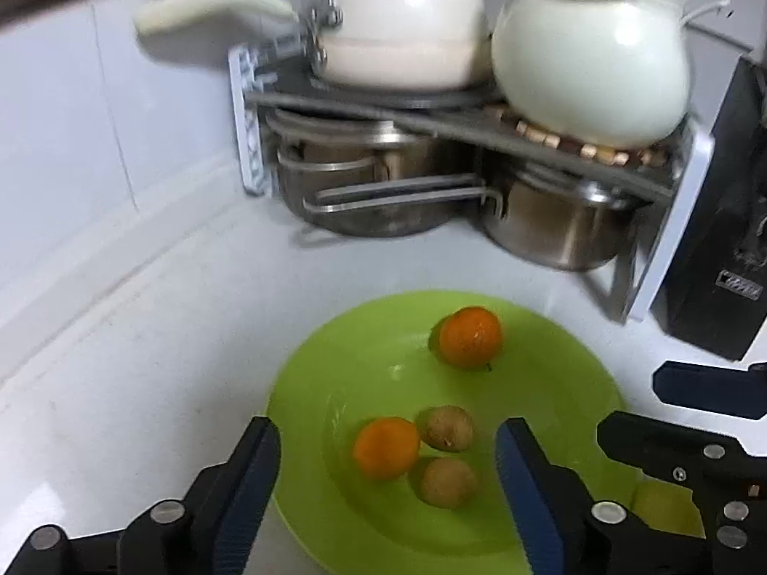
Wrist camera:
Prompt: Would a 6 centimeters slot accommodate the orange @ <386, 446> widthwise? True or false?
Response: true

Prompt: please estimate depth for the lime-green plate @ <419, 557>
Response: 0.194 meters

